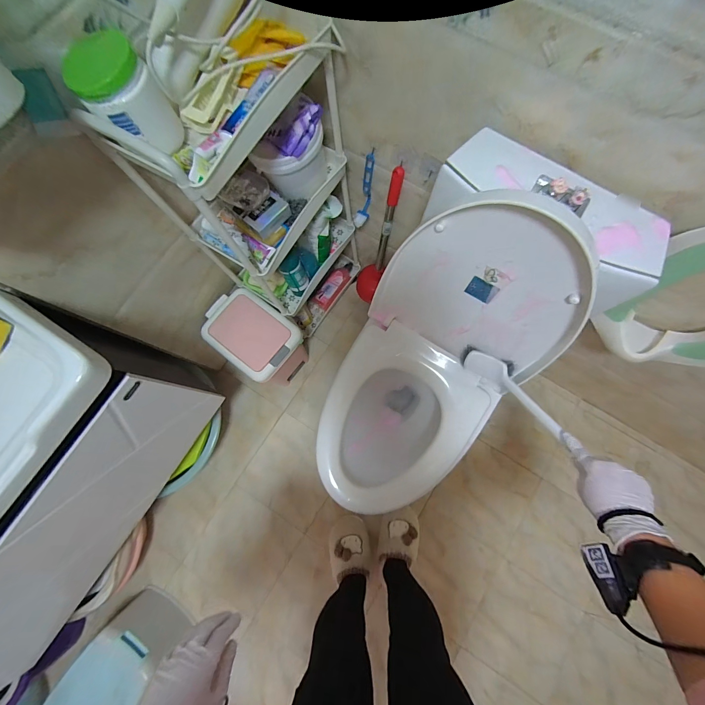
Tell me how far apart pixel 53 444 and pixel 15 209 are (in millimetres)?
335

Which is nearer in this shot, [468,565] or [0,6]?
[0,6]

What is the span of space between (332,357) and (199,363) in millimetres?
472

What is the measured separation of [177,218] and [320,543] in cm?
104.7

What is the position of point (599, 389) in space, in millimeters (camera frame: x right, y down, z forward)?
(818, 123, 1074)

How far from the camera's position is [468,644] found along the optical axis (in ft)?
3.334

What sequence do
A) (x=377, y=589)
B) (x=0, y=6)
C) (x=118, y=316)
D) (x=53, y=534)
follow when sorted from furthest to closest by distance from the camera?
1. (x=377, y=589)
2. (x=118, y=316)
3. (x=53, y=534)
4. (x=0, y=6)

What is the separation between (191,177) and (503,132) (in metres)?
0.495

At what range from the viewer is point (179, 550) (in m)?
1.101

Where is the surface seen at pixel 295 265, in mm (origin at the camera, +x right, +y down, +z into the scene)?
(-154, -237, 883)

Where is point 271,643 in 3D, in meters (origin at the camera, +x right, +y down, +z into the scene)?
(-0.257, 0.922, 1.027)

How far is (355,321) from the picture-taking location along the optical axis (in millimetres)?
1252

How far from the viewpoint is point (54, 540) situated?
599 millimetres

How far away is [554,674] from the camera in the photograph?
0.984 meters

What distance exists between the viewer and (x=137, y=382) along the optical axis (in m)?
0.564

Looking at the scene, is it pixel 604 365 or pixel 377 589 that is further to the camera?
pixel 377 589

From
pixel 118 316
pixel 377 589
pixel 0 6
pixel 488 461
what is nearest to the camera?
pixel 0 6

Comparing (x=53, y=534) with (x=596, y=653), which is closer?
(x=53, y=534)

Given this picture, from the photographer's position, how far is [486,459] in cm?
117.2

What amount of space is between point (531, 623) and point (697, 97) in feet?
4.491

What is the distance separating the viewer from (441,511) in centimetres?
113.3

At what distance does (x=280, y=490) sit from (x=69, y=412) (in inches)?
32.03

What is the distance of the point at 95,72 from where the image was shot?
40.2cm
